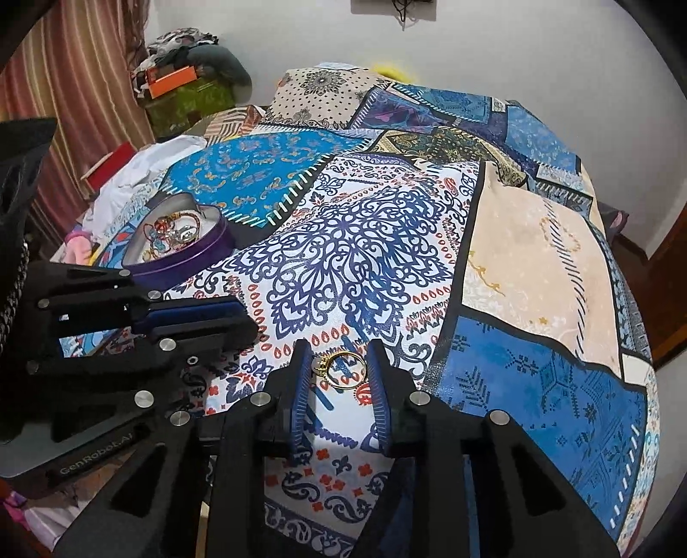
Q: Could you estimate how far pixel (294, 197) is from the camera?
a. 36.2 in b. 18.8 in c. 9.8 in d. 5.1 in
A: c
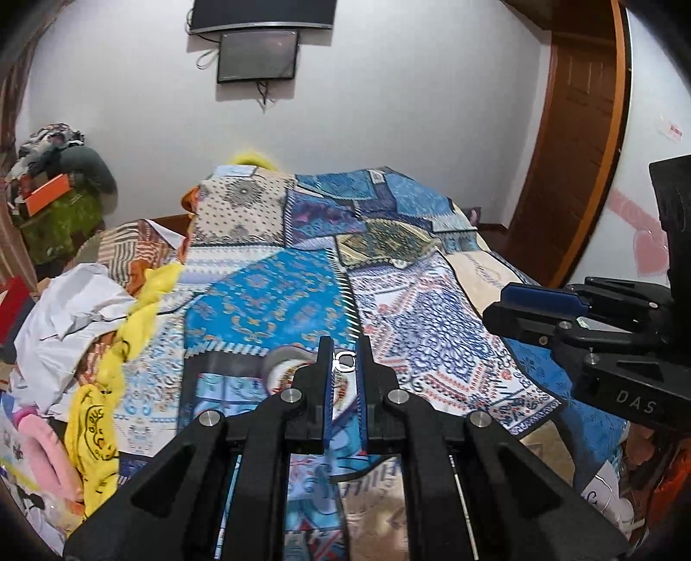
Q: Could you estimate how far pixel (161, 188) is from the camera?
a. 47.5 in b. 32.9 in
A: a
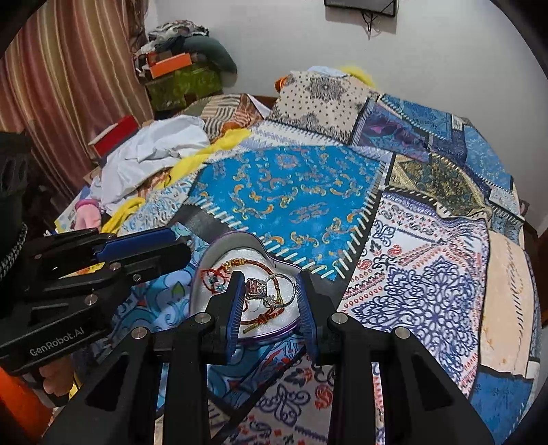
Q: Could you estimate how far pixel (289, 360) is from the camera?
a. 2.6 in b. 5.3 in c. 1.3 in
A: b
